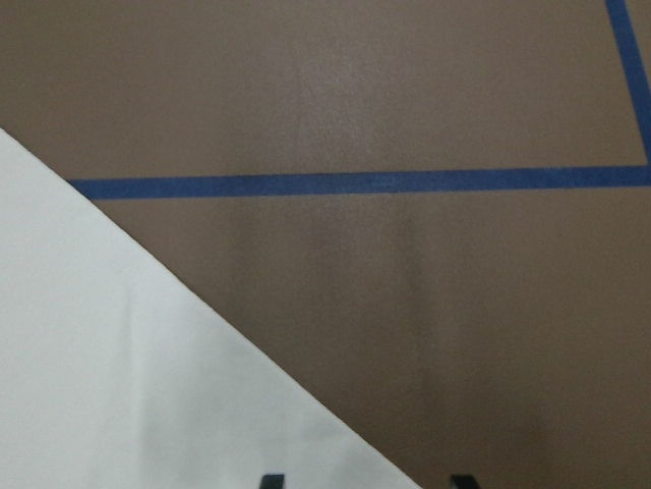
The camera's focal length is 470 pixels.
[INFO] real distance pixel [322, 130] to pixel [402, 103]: 1.5 in
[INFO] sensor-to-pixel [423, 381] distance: 6.9 in
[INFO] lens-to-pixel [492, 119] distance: 8.3 in
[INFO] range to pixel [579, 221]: 7.6 in
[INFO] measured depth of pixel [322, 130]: 8.3 in
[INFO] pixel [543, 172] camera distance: 7.9 in
